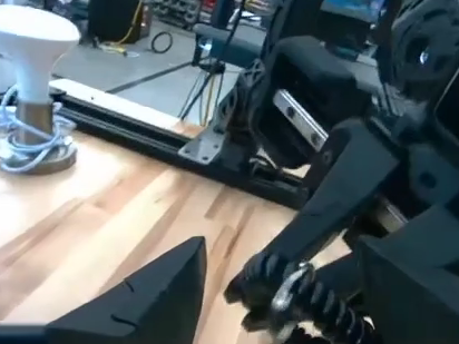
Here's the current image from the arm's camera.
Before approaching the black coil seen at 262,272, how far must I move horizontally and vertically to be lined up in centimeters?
left by 0.7, then down by 0.7
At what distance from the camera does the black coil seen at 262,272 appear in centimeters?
11.0
